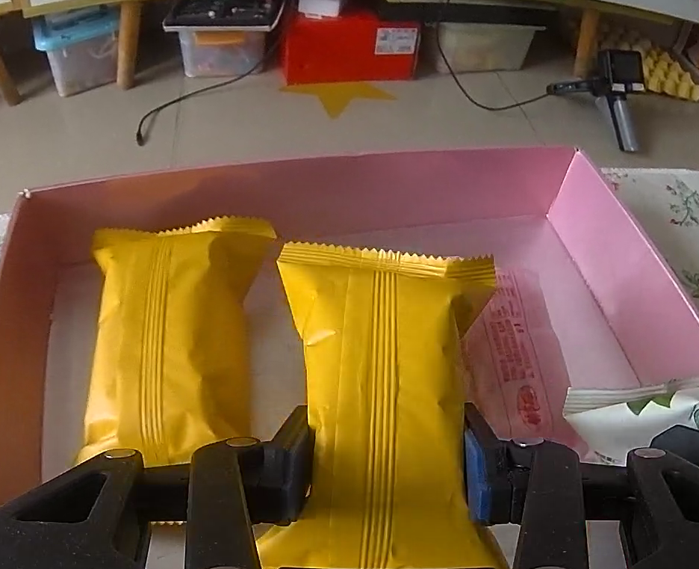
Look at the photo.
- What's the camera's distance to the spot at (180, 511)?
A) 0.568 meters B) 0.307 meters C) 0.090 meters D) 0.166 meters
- C
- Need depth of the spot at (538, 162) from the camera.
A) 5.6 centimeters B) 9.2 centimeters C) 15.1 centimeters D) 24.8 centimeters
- D
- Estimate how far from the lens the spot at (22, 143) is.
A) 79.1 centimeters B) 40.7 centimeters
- A
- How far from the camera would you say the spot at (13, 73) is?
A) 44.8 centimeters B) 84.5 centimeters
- B
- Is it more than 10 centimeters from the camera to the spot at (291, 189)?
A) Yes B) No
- A
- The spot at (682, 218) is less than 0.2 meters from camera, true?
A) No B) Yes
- A
